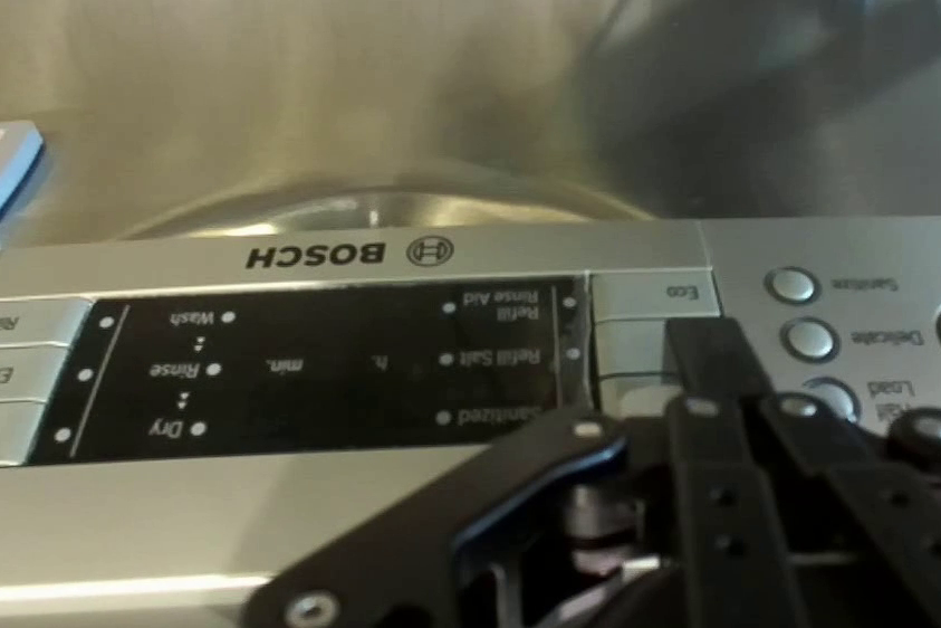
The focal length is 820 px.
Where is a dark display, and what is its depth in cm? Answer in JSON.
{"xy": [378, 367], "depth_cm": 18.2}
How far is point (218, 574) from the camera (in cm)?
15.2
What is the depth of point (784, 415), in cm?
12.7
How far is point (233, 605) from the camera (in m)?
0.152
